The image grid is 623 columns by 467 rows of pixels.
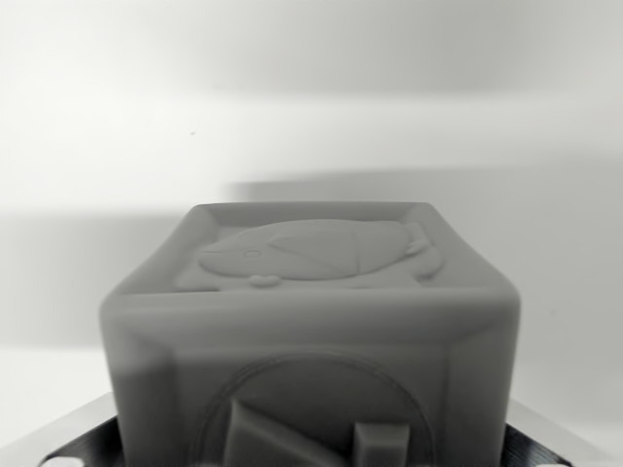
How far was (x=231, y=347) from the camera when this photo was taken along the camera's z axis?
68 mm

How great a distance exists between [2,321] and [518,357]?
0.488 ft

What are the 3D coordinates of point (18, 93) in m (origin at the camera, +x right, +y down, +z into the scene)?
(-0.076, -0.035, 0.125)

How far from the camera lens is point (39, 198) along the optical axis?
0.433ft

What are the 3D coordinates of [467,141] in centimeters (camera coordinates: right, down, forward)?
(3.8, -2.4, 12.7)

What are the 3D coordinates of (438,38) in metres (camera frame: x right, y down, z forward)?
(0.029, -0.048, 0.120)

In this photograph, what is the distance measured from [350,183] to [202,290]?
66mm

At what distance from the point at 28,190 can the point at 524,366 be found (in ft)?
0.479

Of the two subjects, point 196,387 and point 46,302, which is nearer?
point 196,387

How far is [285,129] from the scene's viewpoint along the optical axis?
126 millimetres

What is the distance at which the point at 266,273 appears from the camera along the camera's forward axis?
0.258 ft

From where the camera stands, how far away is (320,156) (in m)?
0.128

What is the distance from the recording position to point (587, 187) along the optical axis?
0.426 ft

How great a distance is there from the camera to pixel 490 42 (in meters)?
0.120

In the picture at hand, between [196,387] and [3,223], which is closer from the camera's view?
[196,387]

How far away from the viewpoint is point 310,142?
0.417 feet

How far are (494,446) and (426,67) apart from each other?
8.6 cm

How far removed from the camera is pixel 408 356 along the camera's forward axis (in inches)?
2.71

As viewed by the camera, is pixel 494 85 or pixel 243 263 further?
pixel 494 85

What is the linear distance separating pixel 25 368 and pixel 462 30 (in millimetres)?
152
